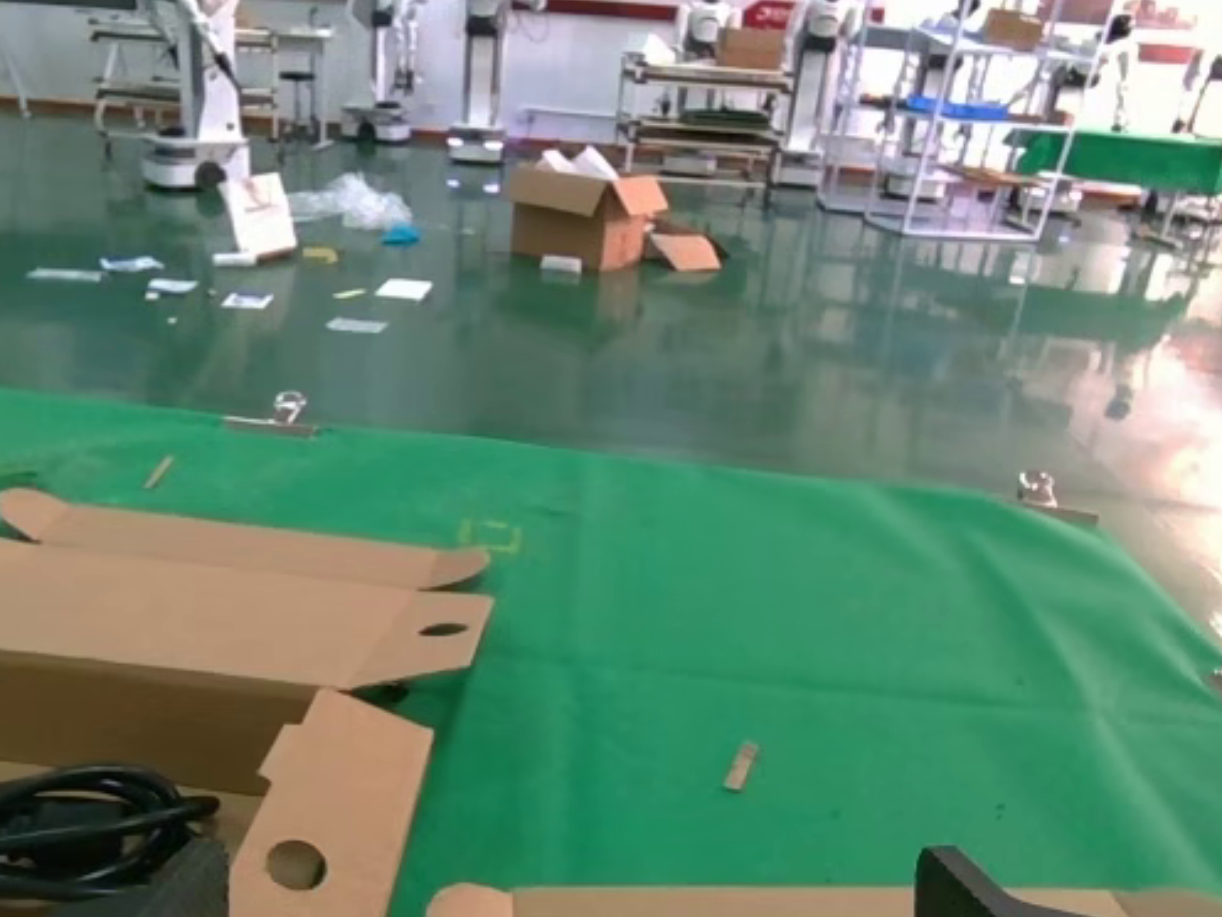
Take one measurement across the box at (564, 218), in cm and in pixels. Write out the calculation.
Physical size ≈ 58.7 cm
Edges: (514, 215), (644, 225)
Size in the image = √((644 - 514)² + (225 - 215)²) = 130 px
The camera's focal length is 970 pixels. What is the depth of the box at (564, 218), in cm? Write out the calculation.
Depth = focal length × physical size / size in the image = 970 × 58.7 / 130 = 438.0 cm
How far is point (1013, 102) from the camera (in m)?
4.887
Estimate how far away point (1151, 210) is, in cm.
555.8
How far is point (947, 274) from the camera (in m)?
4.414
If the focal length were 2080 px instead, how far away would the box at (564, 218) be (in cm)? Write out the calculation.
Depth = focal length × physical size / size in the image = 2080 × 58.7 / 130 = 939.2 cm
